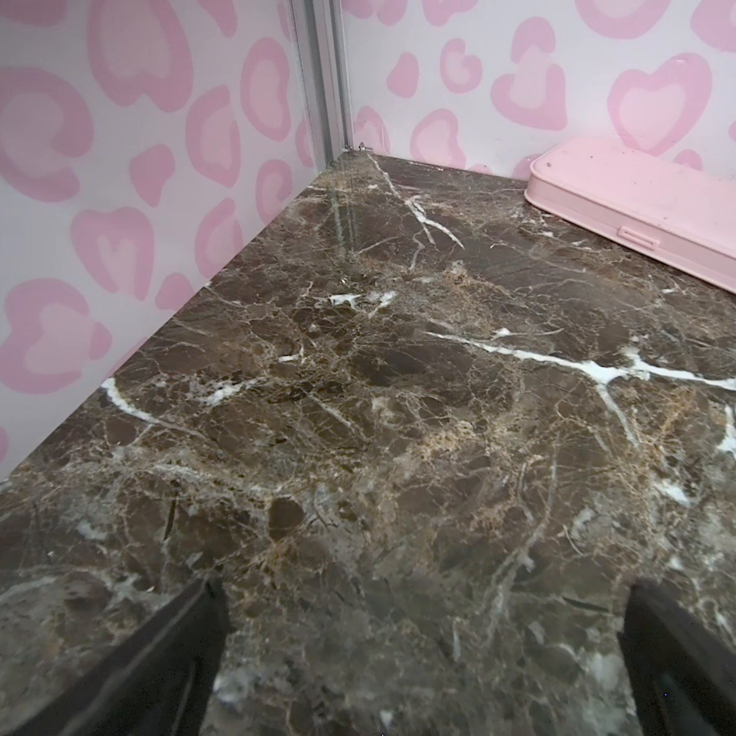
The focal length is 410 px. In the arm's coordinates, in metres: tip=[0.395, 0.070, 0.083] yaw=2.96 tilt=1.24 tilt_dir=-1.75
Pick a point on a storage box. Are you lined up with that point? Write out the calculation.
Storage box: pixel (730, 233)
Where the gripper would land if lowered straight down: (421, 666)
Gap right in the picture ≈ 0.202 m
Gap up in the picture ≈ 0.214 m
Picture right, in the arm's axes = (cos(yaw), sin(yaw)) = (cos(2.96), sin(2.96)) = (-0.984, 0.181)
Picture up, in the arm's axes = (-sin(yaw), cos(yaw)) = (-0.181, -0.984)
Move = gap right · picture right + gap up · picture up = 0.202 · (-0.984, 0.181) + 0.214 · (-0.181, -0.984) = (-0.238, -0.174) m
Target = tip + move = (0.395, 0.070) + (-0.238, -0.174) = (0.157, -0.104) m
Length of the move = √((-0.238)² + (-0.174)²) = 0.295 m
Lined up (within 0.02 m)? 0.295 ≥ 0.02, so no
